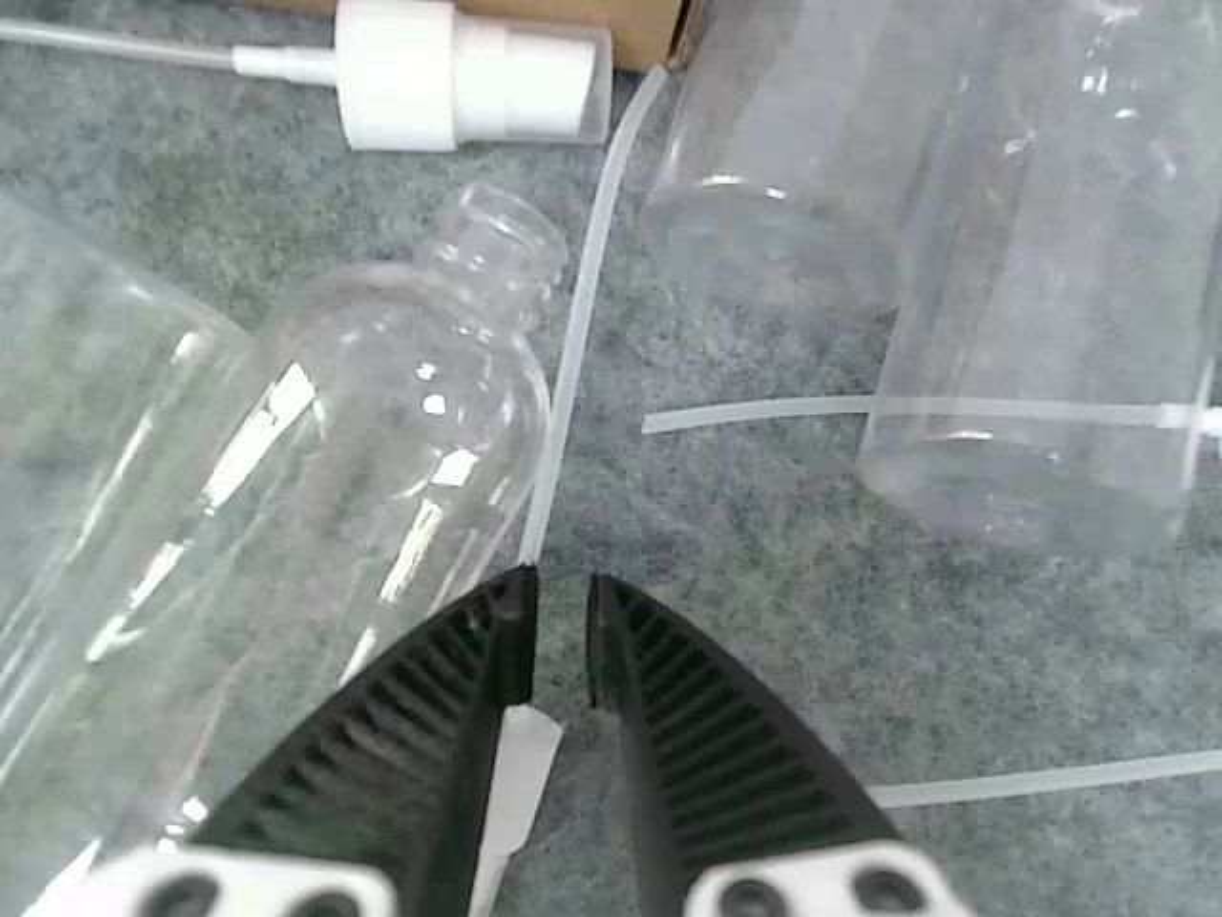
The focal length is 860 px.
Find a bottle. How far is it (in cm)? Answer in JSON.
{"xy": [367, 488], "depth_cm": 13.9}
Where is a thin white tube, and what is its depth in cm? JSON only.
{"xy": [631, 125], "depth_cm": 15.0}
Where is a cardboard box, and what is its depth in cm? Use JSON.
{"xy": [652, 29], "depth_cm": 14.4}
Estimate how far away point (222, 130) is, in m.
0.146
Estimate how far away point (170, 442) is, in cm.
13.8
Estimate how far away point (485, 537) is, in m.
0.139
